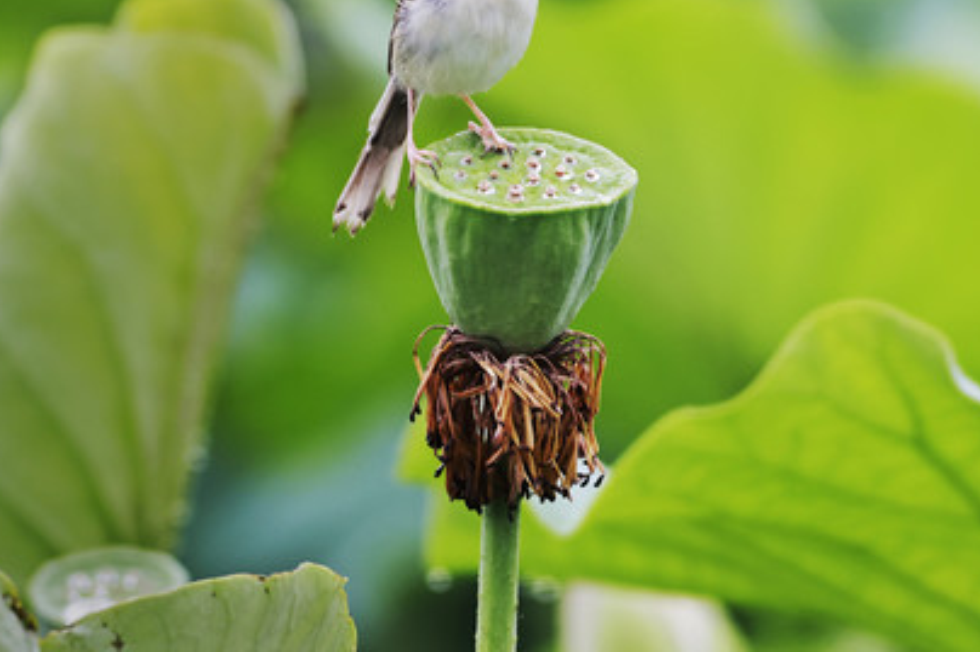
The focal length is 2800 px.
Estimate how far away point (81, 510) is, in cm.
115.3
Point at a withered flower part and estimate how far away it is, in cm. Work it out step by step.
Pixel: (513, 415)
Edges: (413, 403), (593, 427)
Size in pixels = sqrt((593 - 413)**2 + (427 - 403)**2) = 182 px
True size ~ 5.1 cm
Depth = focal length * true size / size in pixels = 2800 * 5.1 / 182 = 78.5 cm
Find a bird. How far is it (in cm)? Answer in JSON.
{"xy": [447, 32], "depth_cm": 80.6}
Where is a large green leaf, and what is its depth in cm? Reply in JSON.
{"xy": [81, 294], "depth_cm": 117.4}
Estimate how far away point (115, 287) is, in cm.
117.2
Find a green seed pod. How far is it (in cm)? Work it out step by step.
Pixel: (520, 231)
Edges: (454, 323), (585, 141)
Size in pixels = sqrt((585 - 454)**2 + (323 - 141)**2) = 224 px
True size ~ 6.4 cm
Depth = focal length * true size / size in pixels = 2800 * 6.4 / 224 = 80.0 cm
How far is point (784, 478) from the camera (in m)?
1.084
